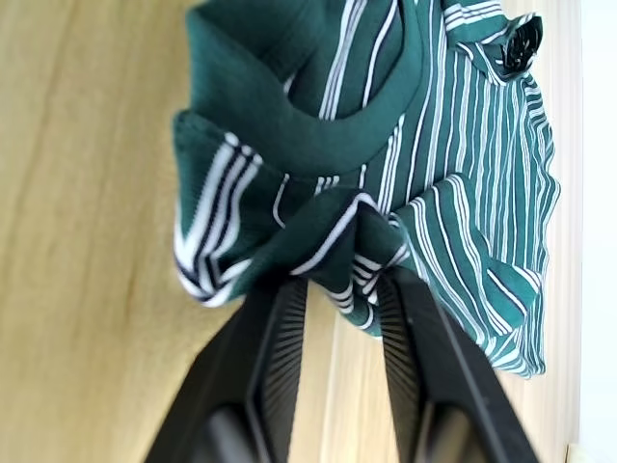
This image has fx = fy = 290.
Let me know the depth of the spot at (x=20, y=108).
6.8 cm
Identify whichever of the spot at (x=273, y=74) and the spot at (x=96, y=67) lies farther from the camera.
the spot at (x=273, y=74)
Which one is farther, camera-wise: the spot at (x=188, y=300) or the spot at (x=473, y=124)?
the spot at (x=473, y=124)
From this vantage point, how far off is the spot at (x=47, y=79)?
7.2 cm
